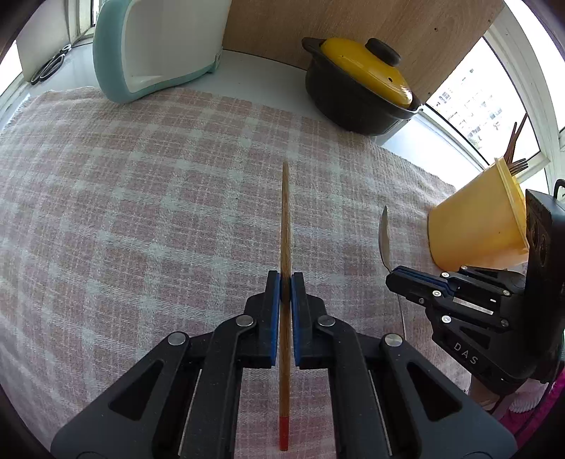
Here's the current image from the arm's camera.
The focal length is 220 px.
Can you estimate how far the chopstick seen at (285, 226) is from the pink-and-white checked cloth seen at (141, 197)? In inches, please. 4.7 in
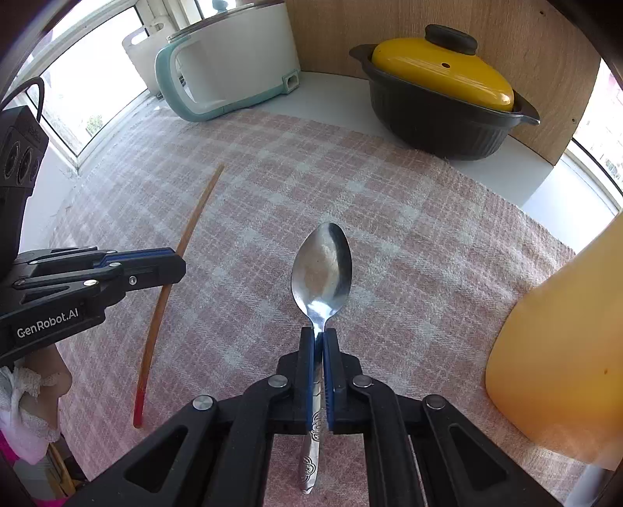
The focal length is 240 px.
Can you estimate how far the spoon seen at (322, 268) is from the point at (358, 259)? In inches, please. 1.6 in
